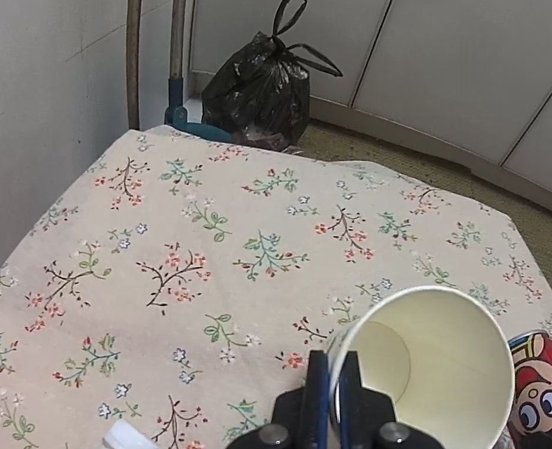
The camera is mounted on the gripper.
Of the spot at pixel column 317, row 110 and the tied black trash bag at pixel column 260, row 89, which lies nearer to the camera?
Options: the tied black trash bag at pixel column 260, row 89 | the spot at pixel column 317, row 110

the tied black trash bag at pixel column 260, row 89

Estimate depth: the white paper cup at pixel column 434, row 366.
Options: 55.2 cm | 13.8 cm | 27.6 cm

13.8 cm

Looking at this photo, what's the depth of the spot at pixel column 83, row 282?
Options: 72.3 cm | 23.7 cm | 41.4 cm

23.7 cm

Find the depth of the spot at pixel column 151, row 331.
Options: 43.0 cm | 22.5 cm

22.5 cm

